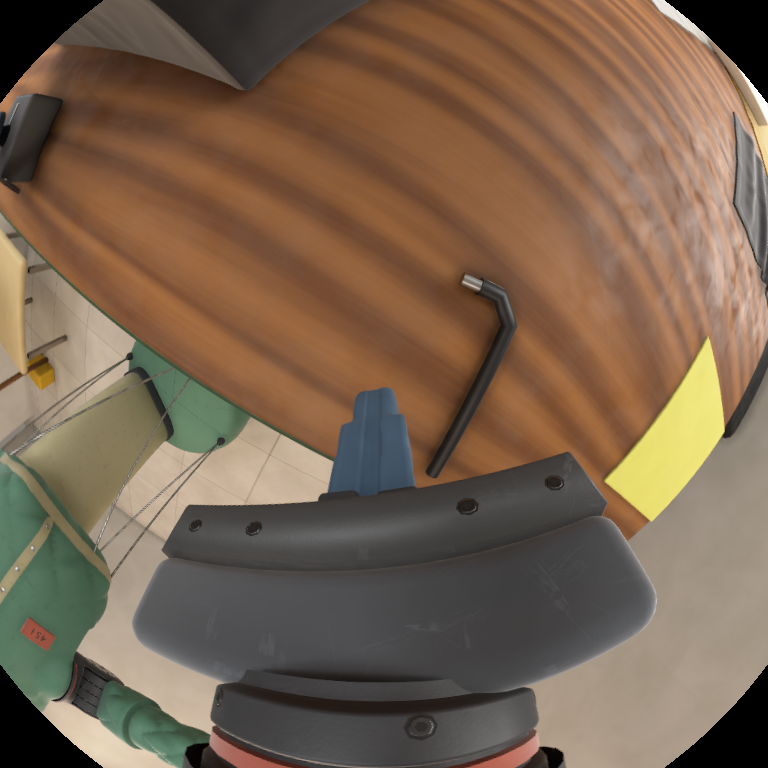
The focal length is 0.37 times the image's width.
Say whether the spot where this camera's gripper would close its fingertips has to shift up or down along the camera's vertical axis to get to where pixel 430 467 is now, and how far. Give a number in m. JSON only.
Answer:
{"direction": "down", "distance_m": 0.055}

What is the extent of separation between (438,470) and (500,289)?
0.141 metres

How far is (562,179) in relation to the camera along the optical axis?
133 mm

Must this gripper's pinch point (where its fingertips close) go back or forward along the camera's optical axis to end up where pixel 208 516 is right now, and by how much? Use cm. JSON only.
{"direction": "back", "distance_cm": 8.9}

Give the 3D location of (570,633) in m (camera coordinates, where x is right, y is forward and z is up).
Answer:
(0.028, 0.024, -0.037)

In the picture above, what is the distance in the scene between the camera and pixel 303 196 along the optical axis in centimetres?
14.4

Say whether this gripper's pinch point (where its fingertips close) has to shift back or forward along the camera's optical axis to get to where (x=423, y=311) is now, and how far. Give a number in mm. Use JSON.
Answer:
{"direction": "forward", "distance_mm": 24}

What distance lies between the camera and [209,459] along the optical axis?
117.0cm

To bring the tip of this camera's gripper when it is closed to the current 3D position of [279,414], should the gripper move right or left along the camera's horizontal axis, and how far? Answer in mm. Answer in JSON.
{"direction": "left", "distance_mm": 76}

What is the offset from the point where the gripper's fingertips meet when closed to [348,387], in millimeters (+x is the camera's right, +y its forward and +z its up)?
(-21, 45, 9)

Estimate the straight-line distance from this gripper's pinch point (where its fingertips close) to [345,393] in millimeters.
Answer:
53

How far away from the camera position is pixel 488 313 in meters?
0.176

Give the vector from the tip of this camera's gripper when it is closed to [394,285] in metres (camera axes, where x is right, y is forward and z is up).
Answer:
(0.010, 0.017, 0.072)

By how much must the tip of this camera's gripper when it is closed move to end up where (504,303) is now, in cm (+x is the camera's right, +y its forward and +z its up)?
(7.8, 0.9, 6.1)

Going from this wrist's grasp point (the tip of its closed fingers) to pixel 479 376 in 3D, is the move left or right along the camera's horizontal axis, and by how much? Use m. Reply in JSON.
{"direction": "right", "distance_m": 0.068}

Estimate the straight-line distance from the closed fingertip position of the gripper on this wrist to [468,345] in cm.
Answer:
7.8

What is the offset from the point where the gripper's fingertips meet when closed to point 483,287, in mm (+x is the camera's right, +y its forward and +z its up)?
(63, 6, 69)

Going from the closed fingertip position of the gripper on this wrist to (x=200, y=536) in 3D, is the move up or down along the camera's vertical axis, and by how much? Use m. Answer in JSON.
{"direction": "down", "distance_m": 0.028}
